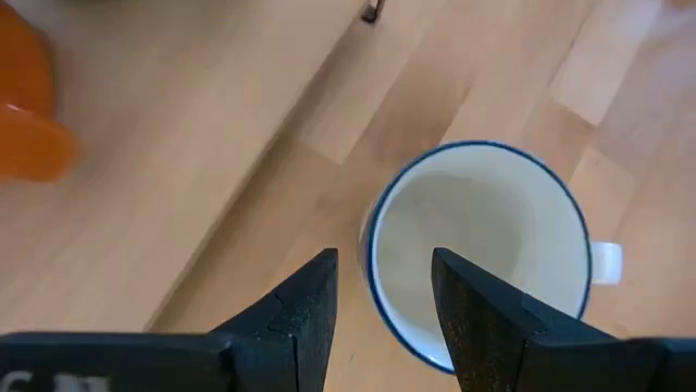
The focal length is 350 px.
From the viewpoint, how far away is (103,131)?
0.570ft

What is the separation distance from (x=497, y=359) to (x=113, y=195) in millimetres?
182

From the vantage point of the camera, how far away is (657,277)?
0.812 ft

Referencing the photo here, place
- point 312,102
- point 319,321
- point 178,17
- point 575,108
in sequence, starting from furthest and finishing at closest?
point 575,108, point 312,102, point 178,17, point 319,321

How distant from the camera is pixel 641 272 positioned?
0.809 feet

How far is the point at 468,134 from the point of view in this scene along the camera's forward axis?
0.791ft

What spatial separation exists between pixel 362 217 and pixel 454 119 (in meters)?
0.092

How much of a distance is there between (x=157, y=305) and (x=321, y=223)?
0.328 feet

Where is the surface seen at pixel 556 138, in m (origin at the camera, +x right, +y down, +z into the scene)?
(0.146, -0.043, 0.248)

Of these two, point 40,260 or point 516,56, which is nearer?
point 40,260

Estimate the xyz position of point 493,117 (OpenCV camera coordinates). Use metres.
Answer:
(0.099, -0.058, 0.244)

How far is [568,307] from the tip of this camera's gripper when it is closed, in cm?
8.8

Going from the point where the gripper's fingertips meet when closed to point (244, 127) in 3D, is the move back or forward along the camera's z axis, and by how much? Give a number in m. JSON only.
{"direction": "forward", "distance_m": 0.073}

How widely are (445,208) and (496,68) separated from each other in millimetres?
114

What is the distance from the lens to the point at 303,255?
0.729 ft

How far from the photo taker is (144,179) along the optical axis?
17.4 cm

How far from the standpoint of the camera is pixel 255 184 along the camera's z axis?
8.75 inches

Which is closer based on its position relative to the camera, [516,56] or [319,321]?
[319,321]

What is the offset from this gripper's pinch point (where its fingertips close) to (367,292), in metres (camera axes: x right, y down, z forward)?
(0.000, 0.040, 0.115)

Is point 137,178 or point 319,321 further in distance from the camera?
point 137,178

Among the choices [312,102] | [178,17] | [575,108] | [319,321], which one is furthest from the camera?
[575,108]

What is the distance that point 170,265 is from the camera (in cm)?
17.3

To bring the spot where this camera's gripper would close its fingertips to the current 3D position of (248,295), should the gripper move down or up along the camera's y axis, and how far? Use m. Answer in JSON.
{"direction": "down", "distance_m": 0.040}

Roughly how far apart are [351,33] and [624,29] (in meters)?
0.207

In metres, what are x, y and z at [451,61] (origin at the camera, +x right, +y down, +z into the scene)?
(0.070, -0.096, 0.244)

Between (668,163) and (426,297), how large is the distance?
0.684 ft

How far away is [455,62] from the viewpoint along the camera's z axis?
0.802 ft
